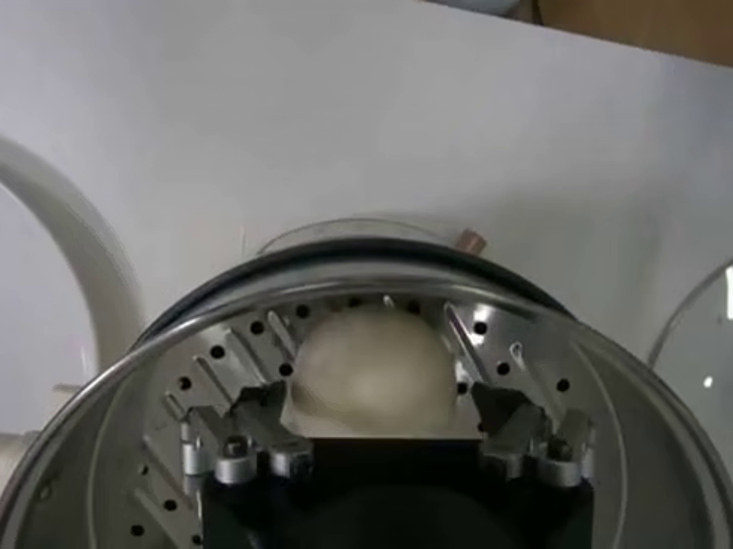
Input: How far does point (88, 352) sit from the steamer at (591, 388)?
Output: 13.4 in.
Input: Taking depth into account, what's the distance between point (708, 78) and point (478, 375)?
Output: 12.8 in.
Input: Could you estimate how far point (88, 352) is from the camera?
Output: 14.2 in.
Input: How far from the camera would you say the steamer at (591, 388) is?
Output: 10.3 in.
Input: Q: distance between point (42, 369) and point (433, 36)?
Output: 15.0 in.
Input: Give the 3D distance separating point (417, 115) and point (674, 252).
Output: 9.5 in.
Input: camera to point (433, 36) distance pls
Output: 14.3 in.
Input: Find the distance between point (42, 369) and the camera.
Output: 14.3 in.
